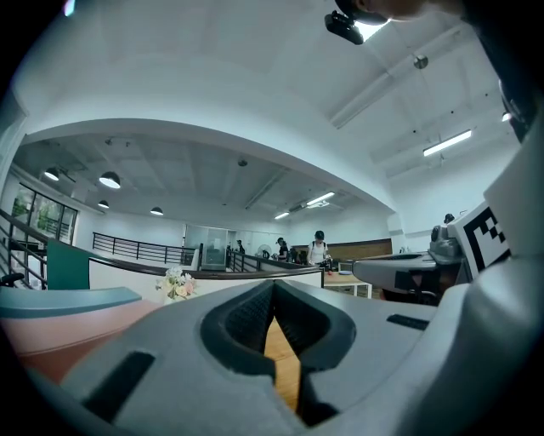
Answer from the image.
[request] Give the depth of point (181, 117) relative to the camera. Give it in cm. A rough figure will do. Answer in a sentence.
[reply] The camera is separated from point (181, 117) by 84 cm.
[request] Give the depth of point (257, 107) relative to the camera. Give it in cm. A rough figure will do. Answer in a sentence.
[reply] The camera is separated from point (257, 107) by 129 cm.
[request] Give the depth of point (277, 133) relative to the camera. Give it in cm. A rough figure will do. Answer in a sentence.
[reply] The camera is separated from point (277, 133) by 131 cm.
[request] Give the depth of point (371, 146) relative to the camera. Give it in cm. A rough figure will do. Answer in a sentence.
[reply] The camera is separated from point (371, 146) by 237 cm.
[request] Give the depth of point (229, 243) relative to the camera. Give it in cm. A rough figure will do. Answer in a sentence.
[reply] The camera is separated from point (229, 243) by 578 cm.
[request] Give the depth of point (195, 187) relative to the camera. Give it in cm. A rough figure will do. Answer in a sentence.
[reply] The camera is separated from point (195, 187) by 456 cm.
